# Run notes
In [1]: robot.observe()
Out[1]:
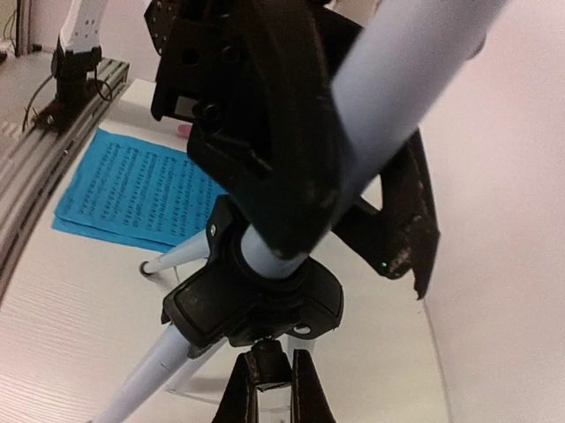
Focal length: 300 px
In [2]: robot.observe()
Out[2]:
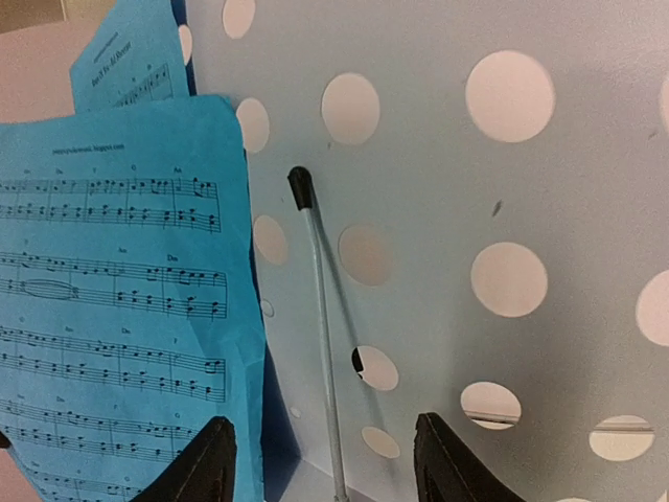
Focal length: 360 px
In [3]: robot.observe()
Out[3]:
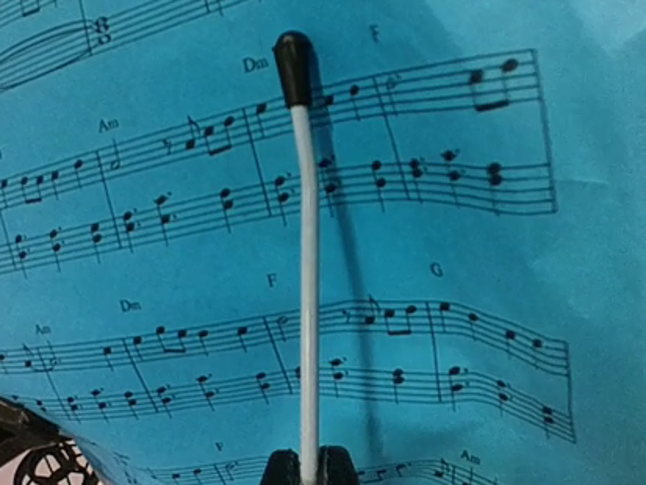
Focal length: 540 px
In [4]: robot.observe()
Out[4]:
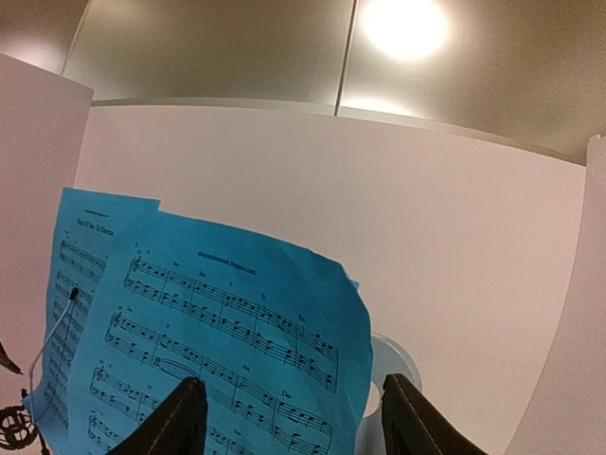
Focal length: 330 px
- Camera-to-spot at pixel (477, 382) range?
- 47.4cm
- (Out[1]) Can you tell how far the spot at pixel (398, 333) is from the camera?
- 48.6cm
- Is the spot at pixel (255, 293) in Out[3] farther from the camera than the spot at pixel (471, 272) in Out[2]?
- yes
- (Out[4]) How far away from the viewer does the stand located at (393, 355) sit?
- 51.9cm
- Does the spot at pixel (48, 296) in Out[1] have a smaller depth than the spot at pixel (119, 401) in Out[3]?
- no
